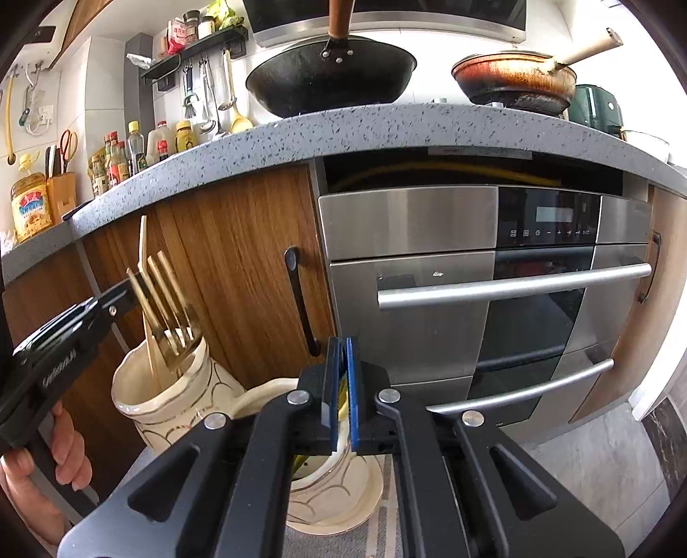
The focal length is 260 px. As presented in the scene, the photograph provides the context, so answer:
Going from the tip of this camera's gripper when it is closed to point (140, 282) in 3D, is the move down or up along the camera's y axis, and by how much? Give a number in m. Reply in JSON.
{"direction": "up", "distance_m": 0.036}

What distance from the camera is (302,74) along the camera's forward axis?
0.330 meters

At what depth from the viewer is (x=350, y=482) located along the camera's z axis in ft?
0.397

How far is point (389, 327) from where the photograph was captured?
1.097 ft

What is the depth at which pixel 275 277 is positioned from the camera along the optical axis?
1.031 ft

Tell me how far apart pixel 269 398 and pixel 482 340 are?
30.9 cm

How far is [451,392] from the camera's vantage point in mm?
386

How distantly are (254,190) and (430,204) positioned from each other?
0.624 feet

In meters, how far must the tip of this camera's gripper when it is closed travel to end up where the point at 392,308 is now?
0.147

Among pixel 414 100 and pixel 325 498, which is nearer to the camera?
pixel 325 498

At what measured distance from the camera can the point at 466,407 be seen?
343 millimetres

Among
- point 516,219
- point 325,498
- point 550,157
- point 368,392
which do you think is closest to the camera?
point 368,392

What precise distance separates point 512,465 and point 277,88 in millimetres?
526

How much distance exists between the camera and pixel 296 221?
0.920ft

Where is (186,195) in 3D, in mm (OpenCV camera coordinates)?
(-189, -106, 272)

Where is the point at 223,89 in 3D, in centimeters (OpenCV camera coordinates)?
(-38.3, -62.6, 63.1)

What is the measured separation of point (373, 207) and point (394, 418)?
0.230 meters

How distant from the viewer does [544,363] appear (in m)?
0.355

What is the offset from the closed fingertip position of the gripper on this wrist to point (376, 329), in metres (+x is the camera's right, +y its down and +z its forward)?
(0.046, 0.026, 0.209)

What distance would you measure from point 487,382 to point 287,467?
43.7cm

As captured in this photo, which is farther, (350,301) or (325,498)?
(350,301)

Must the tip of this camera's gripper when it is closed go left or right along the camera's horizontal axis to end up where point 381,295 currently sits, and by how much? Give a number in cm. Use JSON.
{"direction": "right", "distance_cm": 4.1}

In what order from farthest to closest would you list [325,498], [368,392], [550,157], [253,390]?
[550,157] → [253,390] → [325,498] → [368,392]

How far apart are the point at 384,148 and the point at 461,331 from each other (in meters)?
0.253

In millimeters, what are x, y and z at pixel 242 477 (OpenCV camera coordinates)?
(-22, 45, 45)

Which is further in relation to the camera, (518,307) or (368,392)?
(518,307)

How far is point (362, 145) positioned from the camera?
8.40 inches
